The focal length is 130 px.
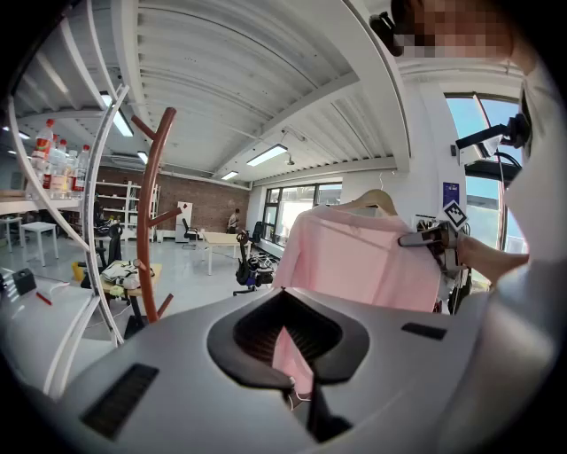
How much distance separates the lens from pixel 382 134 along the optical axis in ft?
5.05

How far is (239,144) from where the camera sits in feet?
8.57

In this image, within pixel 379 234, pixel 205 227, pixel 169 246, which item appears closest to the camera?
pixel 379 234

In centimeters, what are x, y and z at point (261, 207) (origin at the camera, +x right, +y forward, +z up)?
(-82.5, 521.0, 71.6)

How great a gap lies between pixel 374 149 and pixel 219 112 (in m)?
2.72

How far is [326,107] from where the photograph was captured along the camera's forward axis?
132.1 cm

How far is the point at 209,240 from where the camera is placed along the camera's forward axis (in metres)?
2.62

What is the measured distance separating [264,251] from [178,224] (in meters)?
3.31

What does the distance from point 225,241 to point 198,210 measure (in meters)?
2.97

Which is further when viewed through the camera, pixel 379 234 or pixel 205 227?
pixel 205 227

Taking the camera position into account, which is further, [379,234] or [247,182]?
[247,182]

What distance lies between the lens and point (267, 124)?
5.833ft

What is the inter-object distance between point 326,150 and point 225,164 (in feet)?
8.84

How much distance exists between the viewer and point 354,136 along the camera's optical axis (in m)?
1.80

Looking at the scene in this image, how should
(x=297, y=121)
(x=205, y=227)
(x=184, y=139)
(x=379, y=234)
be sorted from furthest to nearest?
(x=205, y=227) → (x=184, y=139) → (x=297, y=121) → (x=379, y=234)

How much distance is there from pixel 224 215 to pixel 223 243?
116.42 inches

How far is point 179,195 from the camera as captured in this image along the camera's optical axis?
414.7 cm

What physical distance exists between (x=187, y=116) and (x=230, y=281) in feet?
10.45

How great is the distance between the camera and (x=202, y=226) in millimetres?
4812

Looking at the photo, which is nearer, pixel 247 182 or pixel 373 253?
pixel 373 253

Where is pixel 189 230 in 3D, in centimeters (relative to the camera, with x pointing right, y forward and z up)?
(-329.2, 415.8, -20.6)

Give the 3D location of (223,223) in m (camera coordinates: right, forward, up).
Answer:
(-2.417, 5.223, 0.052)

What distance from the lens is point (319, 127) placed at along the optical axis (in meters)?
1.74
